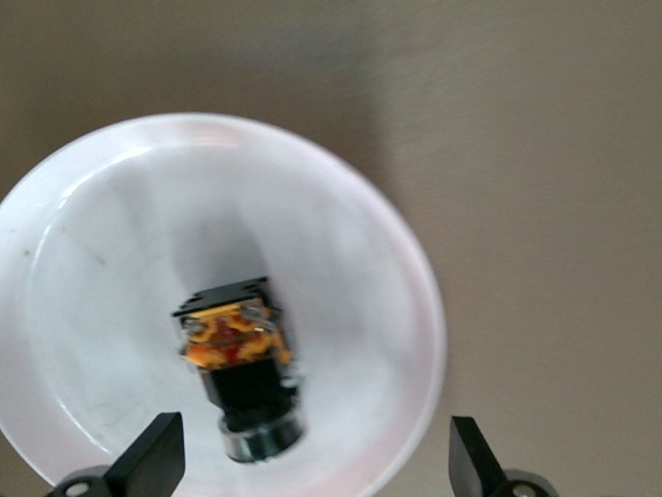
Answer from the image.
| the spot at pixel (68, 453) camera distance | 0.201 meters |
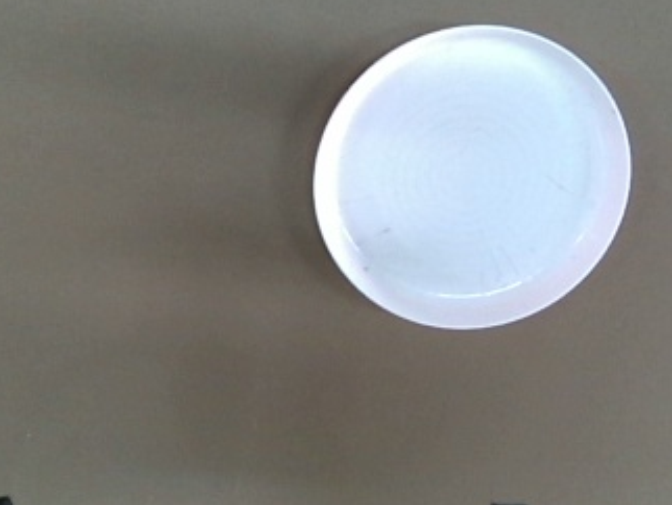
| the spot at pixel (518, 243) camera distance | 0.502 meters |
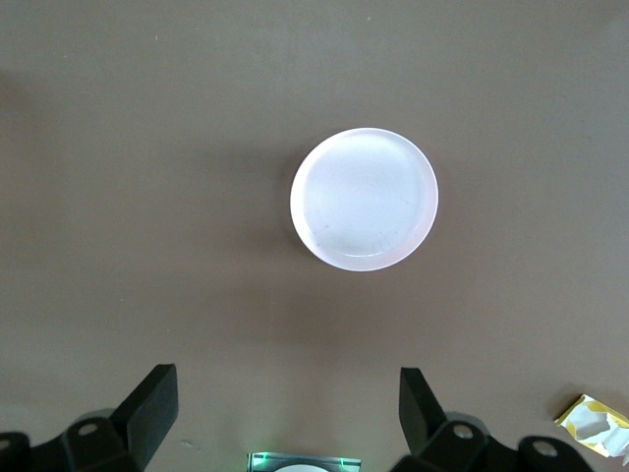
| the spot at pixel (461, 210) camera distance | 0.497 meters |
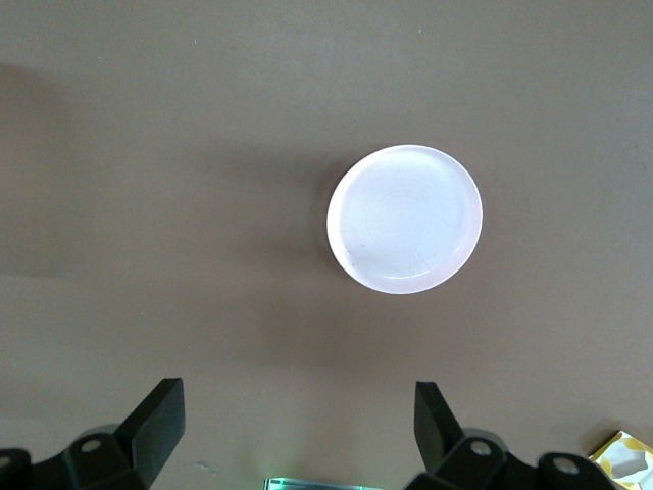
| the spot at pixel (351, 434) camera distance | 0.609 meters |
